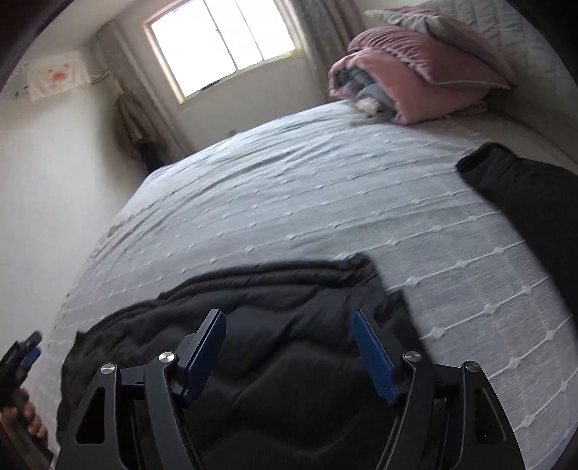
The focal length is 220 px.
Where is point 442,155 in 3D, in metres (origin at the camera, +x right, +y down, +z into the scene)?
(0.355, -0.226, 0.396)

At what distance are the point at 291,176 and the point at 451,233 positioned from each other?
381mm

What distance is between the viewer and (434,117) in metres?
0.535

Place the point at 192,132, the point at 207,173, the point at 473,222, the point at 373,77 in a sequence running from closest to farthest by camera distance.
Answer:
the point at 473,222 → the point at 373,77 → the point at 207,173 → the point at 192,132

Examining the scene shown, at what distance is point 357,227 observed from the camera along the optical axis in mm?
327

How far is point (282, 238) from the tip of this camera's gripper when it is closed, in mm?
245

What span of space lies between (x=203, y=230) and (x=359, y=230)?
1.077 feet

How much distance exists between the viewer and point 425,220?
289 millimetres

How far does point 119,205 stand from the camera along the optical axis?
163.2 cm

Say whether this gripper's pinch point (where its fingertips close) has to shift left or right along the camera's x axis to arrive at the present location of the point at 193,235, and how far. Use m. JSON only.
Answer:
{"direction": "left", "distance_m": 0.216}

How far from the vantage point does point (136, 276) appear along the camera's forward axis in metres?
0.438

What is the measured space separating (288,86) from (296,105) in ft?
0.687

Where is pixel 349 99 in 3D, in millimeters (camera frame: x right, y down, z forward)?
(269, -689, 817)

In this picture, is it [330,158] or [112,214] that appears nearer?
[330,158]

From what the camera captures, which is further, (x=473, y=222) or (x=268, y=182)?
(x=268, y=182)

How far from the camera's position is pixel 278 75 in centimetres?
164.1

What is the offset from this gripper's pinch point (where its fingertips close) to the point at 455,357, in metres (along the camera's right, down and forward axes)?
(0.159, 0.065, 0.026)

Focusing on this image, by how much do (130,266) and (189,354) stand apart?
21.92 inches

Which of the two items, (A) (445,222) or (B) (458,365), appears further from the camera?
(A) (445,222)

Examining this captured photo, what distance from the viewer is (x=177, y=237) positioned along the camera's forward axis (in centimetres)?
49.3

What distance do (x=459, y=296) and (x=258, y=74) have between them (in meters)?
2.316

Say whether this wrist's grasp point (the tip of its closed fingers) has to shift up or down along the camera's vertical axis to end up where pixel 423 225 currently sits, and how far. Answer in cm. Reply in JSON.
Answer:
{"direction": "up", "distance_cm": 7.6}

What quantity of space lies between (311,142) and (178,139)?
202.6 centimetres

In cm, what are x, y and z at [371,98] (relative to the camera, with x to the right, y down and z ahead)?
(30.1, -57.0, 64.4)

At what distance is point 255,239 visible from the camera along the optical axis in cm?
38.5

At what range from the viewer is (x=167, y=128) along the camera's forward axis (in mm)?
1807

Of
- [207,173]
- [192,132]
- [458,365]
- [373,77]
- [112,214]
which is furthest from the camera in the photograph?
[192,132]
